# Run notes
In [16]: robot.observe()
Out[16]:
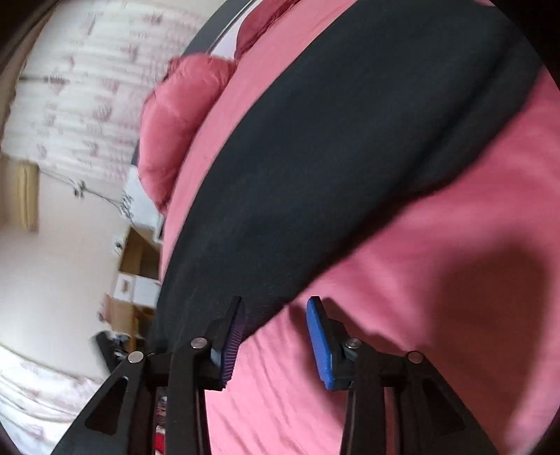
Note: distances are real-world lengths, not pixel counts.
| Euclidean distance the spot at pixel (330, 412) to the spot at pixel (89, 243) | 275.1 cm |
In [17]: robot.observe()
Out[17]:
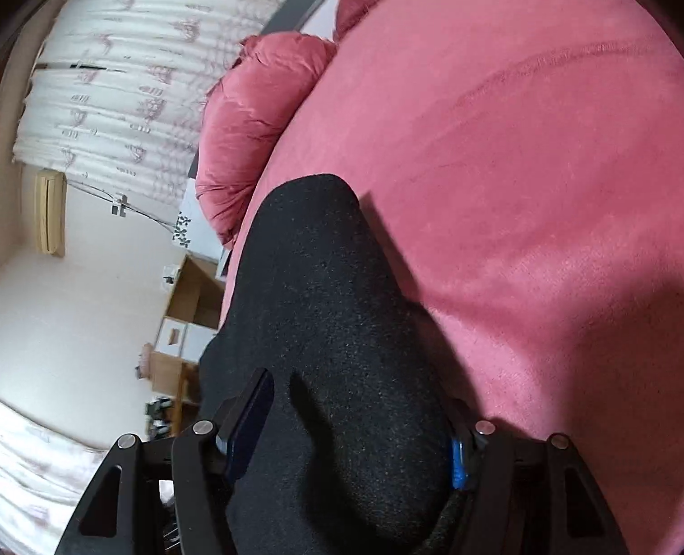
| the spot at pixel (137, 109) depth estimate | 118.2 cm |
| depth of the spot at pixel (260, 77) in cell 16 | 35.9 cm |
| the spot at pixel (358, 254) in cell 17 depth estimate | 13.2 cm |
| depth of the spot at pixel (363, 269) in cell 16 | 11.2 cm |
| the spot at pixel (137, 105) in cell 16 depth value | 126.5 cm |
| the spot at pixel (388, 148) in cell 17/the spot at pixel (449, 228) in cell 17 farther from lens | the spot at pixel (388, 148) in cell 17 |
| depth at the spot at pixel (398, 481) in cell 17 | 6.9 cm |
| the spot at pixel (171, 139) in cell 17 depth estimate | 140.9 cm |
